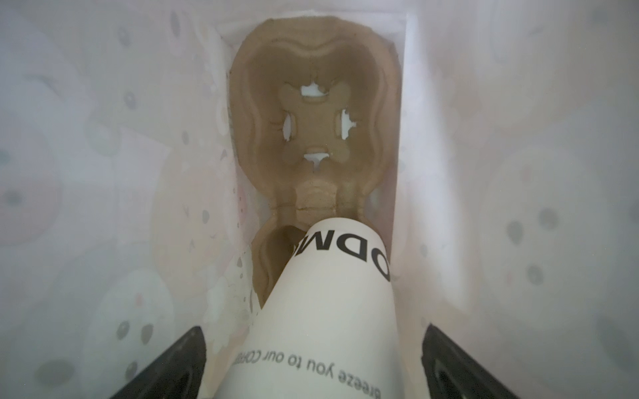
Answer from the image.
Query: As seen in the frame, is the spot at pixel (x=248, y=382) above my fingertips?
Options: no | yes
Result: no
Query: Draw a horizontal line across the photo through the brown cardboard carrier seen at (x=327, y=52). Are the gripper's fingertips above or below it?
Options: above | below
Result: below
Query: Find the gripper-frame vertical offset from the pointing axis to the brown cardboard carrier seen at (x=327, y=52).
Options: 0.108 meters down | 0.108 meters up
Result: 0.108 meters up
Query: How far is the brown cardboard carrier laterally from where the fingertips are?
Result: 0.007 meters right
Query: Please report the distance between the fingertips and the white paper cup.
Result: 0.016 meters
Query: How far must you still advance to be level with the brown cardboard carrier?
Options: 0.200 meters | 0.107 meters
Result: 0.107 meters
